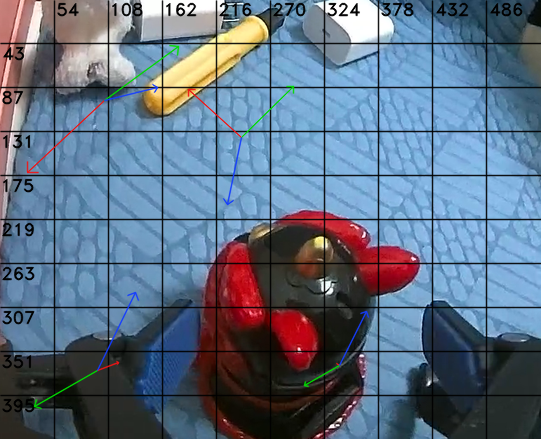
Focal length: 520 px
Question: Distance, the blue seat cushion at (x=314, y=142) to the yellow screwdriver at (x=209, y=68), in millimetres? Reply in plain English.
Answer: Close to 66 mm.

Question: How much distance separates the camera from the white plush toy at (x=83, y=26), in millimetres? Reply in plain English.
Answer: 239 mm.

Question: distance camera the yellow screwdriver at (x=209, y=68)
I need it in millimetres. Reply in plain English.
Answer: It's roughly 261 mm from the lens.

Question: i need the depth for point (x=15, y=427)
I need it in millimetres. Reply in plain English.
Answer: Approximately 67 mm.

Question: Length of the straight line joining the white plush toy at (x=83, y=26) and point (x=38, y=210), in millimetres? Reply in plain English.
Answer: That's roughly 95 mm.

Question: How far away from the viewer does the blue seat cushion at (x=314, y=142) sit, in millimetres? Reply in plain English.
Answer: It's roughly 267 mm from the lens.

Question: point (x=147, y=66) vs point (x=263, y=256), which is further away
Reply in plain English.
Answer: Point (x=147, y=66) is the more distant one.

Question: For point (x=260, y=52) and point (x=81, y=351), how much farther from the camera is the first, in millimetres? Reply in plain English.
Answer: It's 195 mm deeper.

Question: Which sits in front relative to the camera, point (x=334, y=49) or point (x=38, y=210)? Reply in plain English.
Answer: Point (x=38, y=210) is closer.

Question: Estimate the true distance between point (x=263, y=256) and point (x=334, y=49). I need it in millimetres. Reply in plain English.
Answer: Close to 205 mm.

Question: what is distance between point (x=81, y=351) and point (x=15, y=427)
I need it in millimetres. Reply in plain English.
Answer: Around 31 mm, point to point.

